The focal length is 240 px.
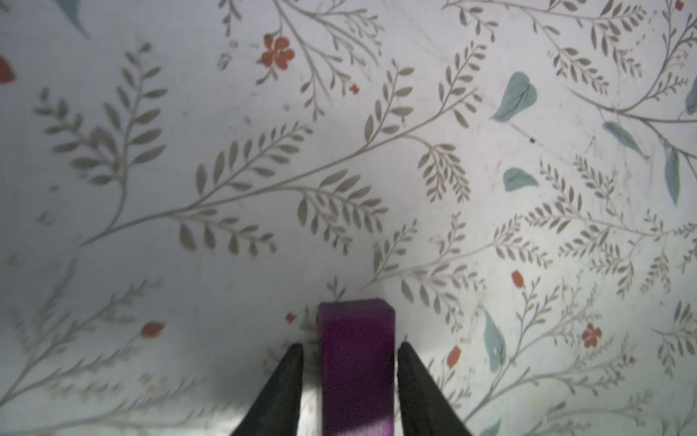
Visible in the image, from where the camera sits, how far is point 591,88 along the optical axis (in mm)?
134

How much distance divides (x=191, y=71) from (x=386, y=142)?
7.6 centimetres

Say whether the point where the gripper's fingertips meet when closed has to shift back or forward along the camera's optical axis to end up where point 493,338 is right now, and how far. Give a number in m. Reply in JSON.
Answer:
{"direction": "forward", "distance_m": 0.025}

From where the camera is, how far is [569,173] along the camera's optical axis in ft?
0.429

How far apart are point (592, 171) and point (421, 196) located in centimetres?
10.7

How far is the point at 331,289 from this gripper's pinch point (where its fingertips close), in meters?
0.024

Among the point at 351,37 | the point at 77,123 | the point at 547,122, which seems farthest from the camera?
the point at 547,122

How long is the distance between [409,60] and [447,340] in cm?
12.0

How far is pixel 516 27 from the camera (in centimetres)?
12.1

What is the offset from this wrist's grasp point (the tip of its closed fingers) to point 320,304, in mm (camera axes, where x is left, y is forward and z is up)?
(11, 2, 18)

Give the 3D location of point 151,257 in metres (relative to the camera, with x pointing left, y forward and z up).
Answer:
(0.068, 0.084, -0.013)

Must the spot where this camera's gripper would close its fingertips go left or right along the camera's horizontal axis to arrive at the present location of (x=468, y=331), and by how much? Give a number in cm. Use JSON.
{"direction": "right", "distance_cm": 5.7}

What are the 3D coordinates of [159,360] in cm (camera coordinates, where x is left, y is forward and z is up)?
(6.6, 8.6, -4.7)

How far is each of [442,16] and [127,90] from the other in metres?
0.128

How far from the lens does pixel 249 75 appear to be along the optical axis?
9.1 cm

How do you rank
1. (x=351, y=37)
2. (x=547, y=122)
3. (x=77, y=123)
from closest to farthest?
(x=77, y=123) → (x=351, y=37) → (x=547, y=122)

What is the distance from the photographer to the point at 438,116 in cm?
11.1

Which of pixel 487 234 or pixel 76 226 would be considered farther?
pixel 487 234

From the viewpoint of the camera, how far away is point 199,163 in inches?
3.45

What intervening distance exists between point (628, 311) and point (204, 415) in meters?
0.226

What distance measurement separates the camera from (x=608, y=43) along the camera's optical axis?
0.136 m

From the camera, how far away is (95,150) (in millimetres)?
80

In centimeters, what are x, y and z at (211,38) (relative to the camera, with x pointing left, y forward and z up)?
(4.9, 8.8, 6.0)

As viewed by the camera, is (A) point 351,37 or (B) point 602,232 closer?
(A) point 351,37

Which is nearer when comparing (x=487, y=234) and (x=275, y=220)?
(x=275, y=220)

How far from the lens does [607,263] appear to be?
13.9 centimetres

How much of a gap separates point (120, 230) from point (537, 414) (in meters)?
0.204
